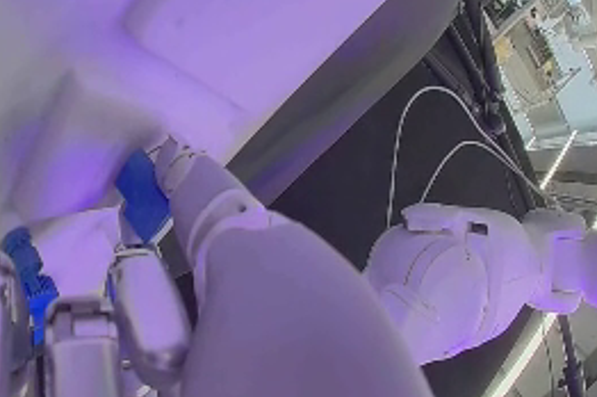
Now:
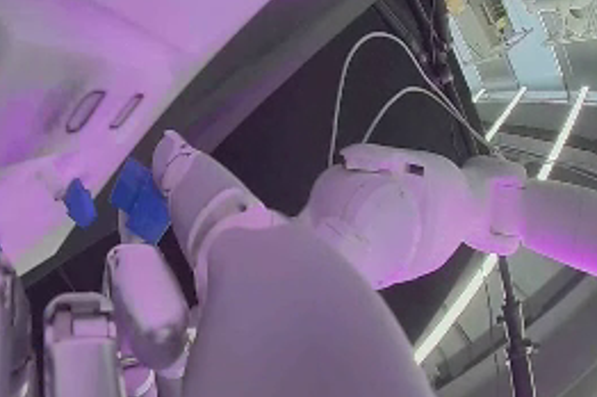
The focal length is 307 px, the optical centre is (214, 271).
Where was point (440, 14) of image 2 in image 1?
[491, 64]
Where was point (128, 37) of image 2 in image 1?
[194, 95]
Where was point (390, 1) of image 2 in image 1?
[440, 54]
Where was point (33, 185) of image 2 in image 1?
[96, 234]
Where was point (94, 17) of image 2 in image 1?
[162, 73]
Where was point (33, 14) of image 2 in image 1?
[103, 67]
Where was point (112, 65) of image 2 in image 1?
[178, 121]
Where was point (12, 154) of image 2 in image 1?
[77, 202]
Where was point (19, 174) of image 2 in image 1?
[81, 222]
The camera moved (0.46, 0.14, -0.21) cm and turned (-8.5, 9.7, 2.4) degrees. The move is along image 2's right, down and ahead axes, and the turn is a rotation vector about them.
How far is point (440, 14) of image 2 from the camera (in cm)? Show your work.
Match in image 1: (491, 64)
Lens distortion: too large to triangulate
Depth ≈ 41.9 cm
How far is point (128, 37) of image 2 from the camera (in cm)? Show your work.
Match in image 1: (194, 95)
Lens distortion: too large to triangulate
Depth ≈ 11.4 cm
